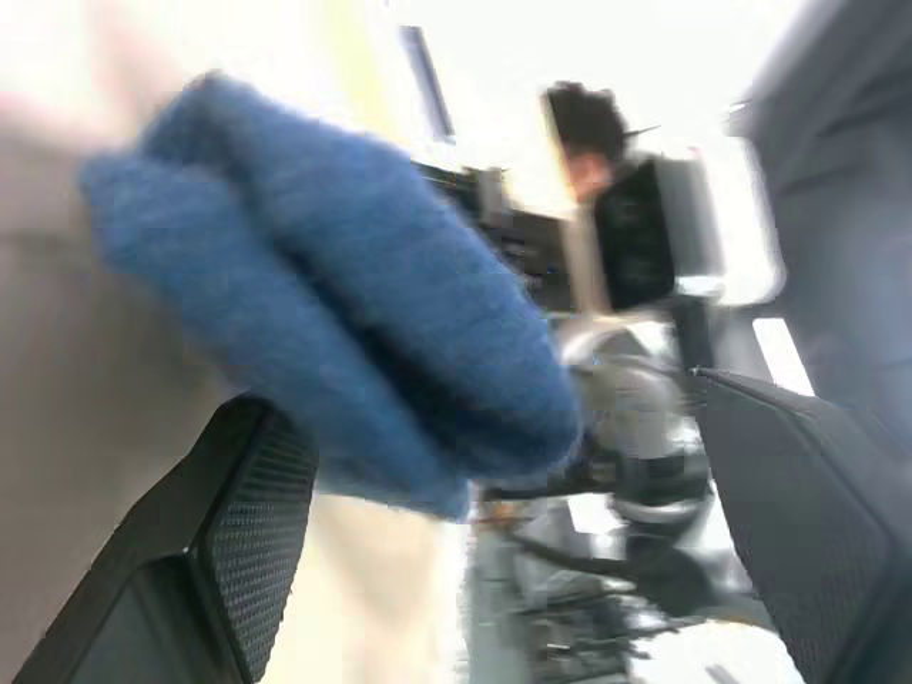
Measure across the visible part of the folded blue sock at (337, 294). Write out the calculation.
True size ≈ 7.5 cm
Opposite edges: (162, 111), (512, 477)
Apparent size = sqrt((512 - 162)^2 + (477 - 111)^2) = 506 px
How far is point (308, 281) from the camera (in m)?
0.073
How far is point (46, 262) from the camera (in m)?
0.074
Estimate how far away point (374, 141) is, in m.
0.073
